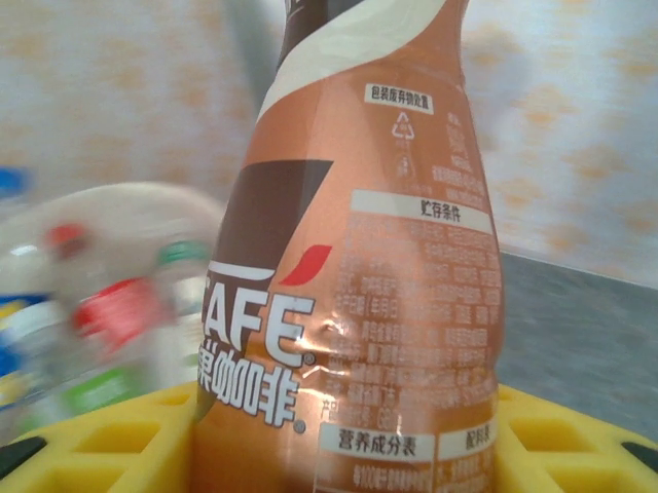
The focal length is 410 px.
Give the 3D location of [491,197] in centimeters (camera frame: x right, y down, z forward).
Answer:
(23.4, -6.9, 56.1)

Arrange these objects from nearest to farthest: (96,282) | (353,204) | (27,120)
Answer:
(353,204), (27,120), (96,282)

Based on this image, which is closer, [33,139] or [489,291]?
[489,291]

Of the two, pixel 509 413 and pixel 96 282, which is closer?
pixel 509 413

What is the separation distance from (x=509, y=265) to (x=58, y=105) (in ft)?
1.870

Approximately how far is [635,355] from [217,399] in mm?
570

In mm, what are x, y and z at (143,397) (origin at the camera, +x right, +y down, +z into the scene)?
(-35, 30, 79)

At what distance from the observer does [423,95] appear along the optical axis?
6.9cm

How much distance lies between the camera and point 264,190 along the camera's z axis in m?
0.067

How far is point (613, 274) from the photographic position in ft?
1.790

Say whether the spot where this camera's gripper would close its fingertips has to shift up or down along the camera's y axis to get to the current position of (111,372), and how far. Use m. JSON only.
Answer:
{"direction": "down", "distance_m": 0.047}

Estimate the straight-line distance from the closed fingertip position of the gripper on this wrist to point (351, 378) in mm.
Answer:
42

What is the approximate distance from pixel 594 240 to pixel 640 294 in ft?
0.286

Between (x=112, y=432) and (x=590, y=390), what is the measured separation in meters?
0.529

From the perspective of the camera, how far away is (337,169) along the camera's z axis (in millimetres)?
63

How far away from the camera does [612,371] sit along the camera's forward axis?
0.464 m

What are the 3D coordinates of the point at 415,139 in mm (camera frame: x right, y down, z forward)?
(15, -18, 66)

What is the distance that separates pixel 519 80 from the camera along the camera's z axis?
435mm

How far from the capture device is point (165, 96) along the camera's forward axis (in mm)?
449

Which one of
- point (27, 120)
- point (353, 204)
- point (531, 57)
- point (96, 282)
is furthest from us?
point (531, 57)

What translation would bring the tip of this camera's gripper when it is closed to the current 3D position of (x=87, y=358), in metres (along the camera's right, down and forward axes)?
(-0.165, 0.043, 0.184)

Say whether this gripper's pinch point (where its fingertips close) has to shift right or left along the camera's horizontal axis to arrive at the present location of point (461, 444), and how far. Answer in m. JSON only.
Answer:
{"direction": "right", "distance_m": 0.018}

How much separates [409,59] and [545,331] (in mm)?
529

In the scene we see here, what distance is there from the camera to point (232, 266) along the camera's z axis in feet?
0.219

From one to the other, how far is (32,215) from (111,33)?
0.187m

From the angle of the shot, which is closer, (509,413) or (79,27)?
(509,413)

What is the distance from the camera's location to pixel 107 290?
302mm
